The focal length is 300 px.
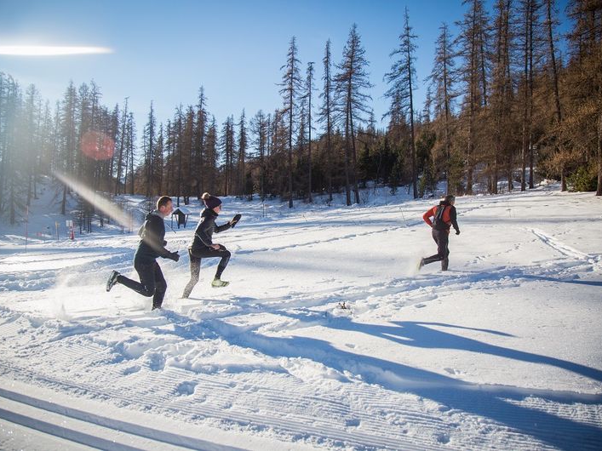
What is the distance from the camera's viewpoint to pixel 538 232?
1012 centimetres

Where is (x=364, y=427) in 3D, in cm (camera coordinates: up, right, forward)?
(-143, 45, 212)

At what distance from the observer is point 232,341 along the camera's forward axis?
348 centimetres

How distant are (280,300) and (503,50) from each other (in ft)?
97.6

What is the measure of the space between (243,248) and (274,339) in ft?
24.2

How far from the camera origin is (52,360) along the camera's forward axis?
305cm

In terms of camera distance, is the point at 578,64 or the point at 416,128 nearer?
the point at 578,64

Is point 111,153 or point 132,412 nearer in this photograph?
point 132,412

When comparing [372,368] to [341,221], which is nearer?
[372,368]

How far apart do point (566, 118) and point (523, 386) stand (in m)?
19.0

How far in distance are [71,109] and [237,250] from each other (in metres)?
37.8

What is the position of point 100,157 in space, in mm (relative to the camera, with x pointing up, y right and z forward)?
(8406, -24997, 37270)

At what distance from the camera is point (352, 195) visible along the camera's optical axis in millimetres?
32042

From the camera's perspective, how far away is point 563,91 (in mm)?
17044

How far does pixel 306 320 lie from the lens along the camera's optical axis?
416 centimetres

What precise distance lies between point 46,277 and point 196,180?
34950 mm

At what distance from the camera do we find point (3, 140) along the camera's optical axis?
28966 mm

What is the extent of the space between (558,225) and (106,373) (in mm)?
13694

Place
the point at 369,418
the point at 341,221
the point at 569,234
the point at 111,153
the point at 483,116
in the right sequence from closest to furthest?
the point at 369,418 → the point at 569,234 → the point at 341,221 → the point at 483,116 → the point at 111,153

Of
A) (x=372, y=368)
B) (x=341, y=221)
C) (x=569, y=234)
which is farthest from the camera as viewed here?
(x=341, y=221)

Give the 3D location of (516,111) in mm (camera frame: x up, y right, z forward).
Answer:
(8181, 15390, 21483)

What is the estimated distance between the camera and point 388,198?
27390 millimetres

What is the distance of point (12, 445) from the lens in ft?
6.63
